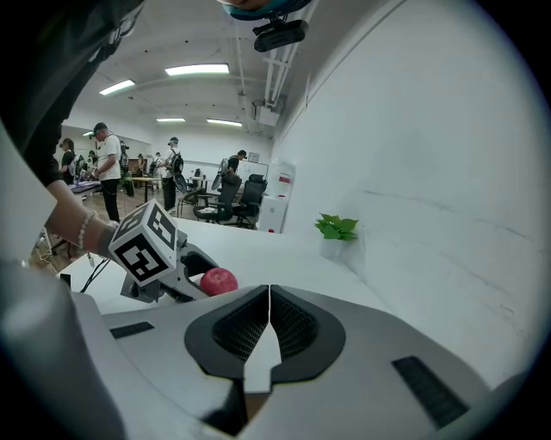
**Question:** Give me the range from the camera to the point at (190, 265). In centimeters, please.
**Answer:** I'd say 22.7 cm.

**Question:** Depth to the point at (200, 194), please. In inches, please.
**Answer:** 94.8 in or so.

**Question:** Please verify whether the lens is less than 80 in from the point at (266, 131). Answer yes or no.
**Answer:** No.

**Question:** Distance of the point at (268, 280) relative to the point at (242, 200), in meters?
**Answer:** Around 2.226 m, point to point.

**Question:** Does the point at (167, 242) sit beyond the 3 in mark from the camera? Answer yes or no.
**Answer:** Yes.

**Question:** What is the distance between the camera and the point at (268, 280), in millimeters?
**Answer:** It's roughly 341 mm from the lens.

